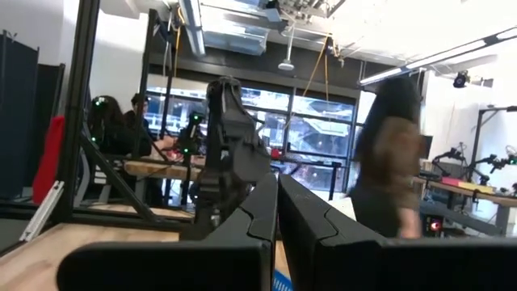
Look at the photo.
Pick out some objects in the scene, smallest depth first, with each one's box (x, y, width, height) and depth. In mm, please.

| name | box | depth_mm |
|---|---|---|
| wooden workbench | [0, 224, 288, 67] | 472 |
| wooden workbench | [89, 204, 105, 14] | 784 |
| wooden workbench | [124, 161, 77, 19] | 1656 |
| wooden workbench | [413, 177, 104, 30] | 2438 |
| fluorescent ceiling light | [496, 27, 21, 13] | 2565 |
| yellow box | [458, 182, 36, 12] | 2764 |
| fluorescent ceiling light | [406, 40, 80, 30] | 3415 |
| black camera | [453, 71, 17, 17] | 3806 |

